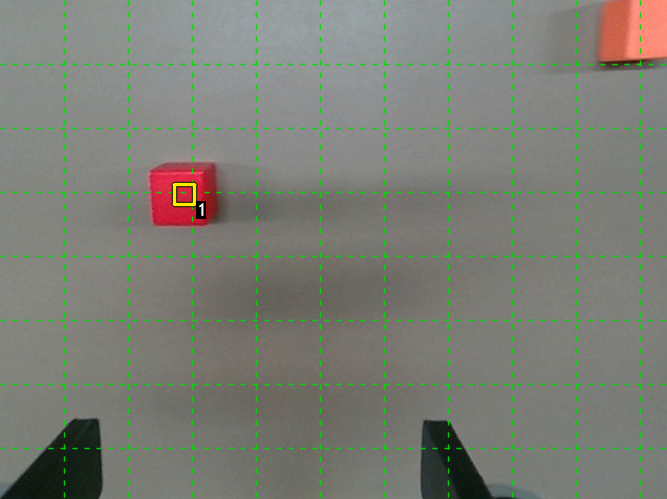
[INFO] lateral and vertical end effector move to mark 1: 8.5 cm to the left, 6.3 cm up
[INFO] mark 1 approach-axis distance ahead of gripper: 30.6 cm
